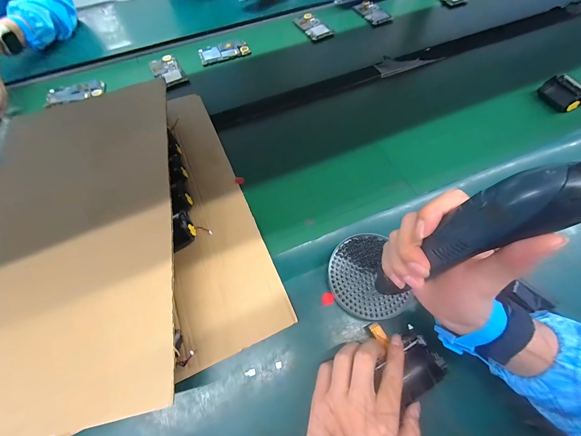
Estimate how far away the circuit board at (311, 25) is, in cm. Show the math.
Edge pixels: (303, 14), (327, 38)
Real size ≈ 9.0 cm
Size in the image = sqrt((327 - 303)^2 + (38 - 14)^2) = 34 px
Focal length ≈ 260 px
Distance = focal length * real size / size in the image = 260 * 9.0 / 34 = 68.8 cm
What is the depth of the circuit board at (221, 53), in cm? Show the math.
Edge pixels: (200, 59), (249, 46)
Real size ≈ 12.8 cm
Size in the image = sqrt((249 - 200)^2 + (59 - 46)^2) = 51 px
Distance = focal length * real size / size in the image = 260 * 12.8 / 51 = 65.3 cm
